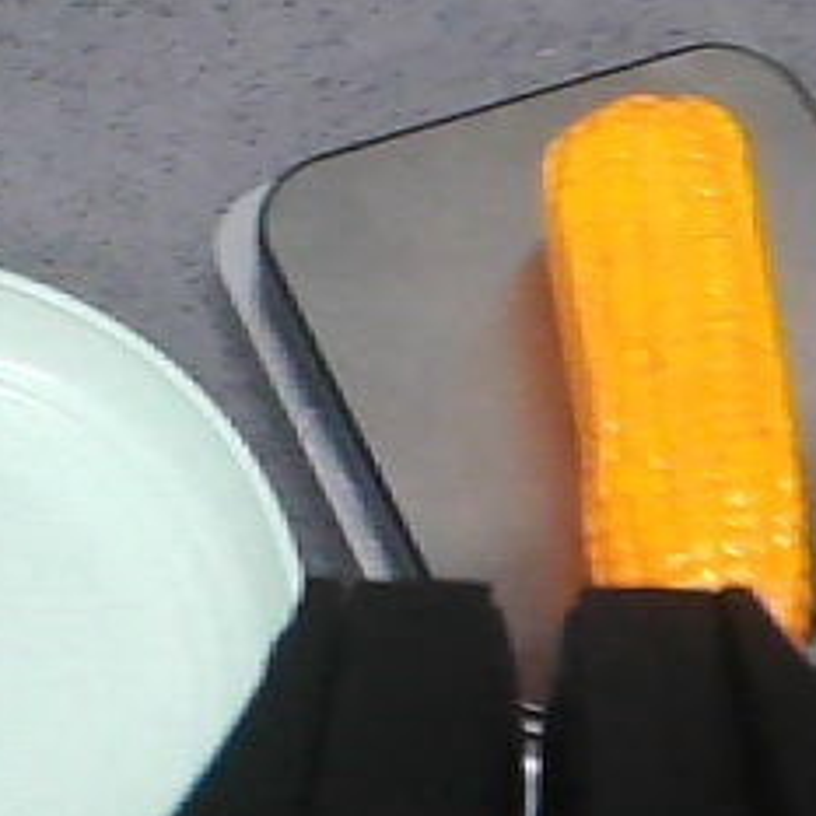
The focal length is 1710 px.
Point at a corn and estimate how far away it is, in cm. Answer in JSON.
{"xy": [695, 499], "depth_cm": 30.6}
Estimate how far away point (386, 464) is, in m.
0.343
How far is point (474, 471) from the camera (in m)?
0.345
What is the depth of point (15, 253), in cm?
39.5
